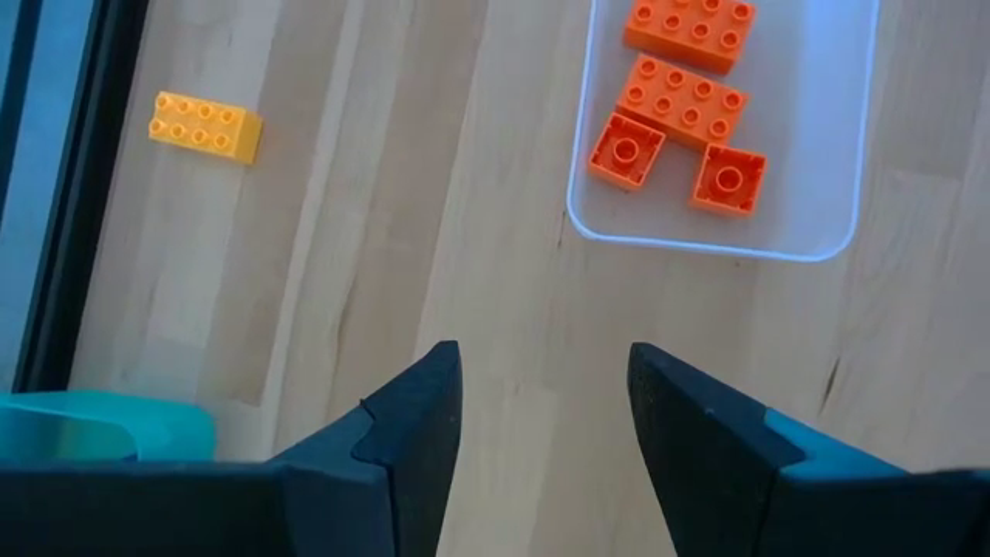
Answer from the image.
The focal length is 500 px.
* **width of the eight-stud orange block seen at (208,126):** 3.1 cm.
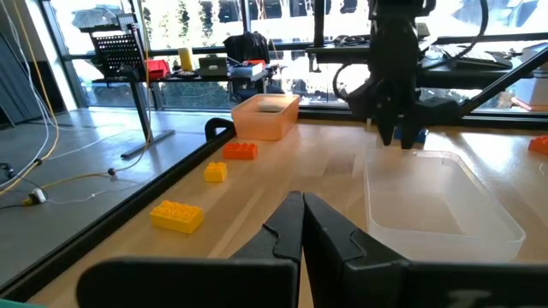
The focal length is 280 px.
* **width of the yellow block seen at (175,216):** 3.6 cm.
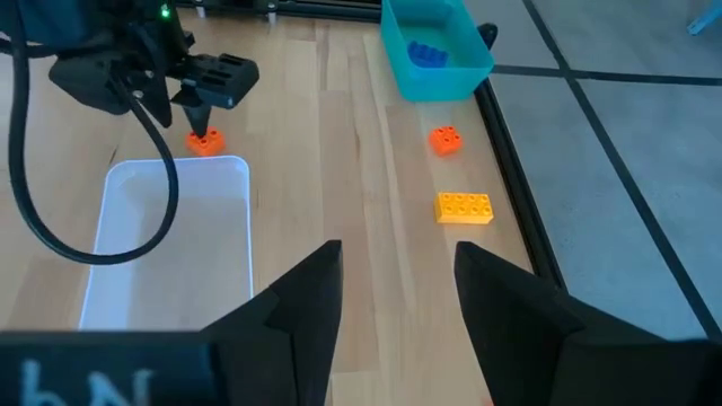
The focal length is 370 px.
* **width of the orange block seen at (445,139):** 3.8 cm.
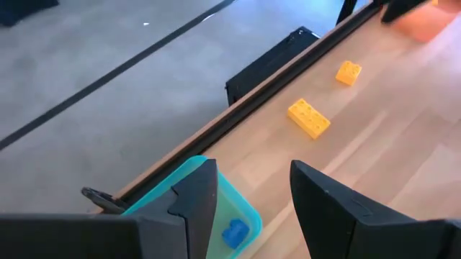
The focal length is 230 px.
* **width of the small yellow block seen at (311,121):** 3.6 cm.
